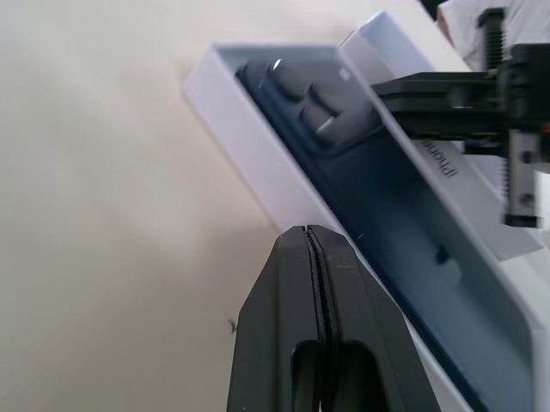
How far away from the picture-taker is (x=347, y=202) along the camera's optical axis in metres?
0.11

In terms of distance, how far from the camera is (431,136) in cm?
17.4

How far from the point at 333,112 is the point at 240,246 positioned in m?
0.06

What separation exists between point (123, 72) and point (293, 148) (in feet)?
0.20

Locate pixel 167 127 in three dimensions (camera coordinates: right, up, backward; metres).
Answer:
(-0.036, 0.027, -0.112)

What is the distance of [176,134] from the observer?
0.11 metres

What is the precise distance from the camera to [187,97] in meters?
0.12

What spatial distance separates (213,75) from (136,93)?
2.6 cm

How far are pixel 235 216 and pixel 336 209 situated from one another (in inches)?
1.29

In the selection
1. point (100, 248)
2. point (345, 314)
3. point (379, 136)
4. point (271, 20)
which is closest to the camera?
point (345, 314)

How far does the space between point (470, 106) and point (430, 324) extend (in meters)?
0.11

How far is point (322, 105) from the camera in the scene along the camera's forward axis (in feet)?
0.41

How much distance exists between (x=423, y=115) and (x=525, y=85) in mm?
42

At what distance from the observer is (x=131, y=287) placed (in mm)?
83

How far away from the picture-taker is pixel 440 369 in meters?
0.10

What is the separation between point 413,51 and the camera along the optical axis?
9.60 inches

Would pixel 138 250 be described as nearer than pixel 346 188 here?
Yes

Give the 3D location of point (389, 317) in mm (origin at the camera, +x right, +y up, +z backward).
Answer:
(21, -21, -64)

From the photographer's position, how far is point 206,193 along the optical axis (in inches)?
4.28

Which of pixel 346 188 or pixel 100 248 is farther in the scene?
pixel 346 188

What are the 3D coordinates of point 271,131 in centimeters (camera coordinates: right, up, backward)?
(-0.1, 2.4, -10.9)

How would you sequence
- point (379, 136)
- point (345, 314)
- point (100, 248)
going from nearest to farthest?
point (345, 314) < point (100, 248) < point (379, 136)

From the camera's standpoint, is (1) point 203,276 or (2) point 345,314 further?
(1) point 203,276
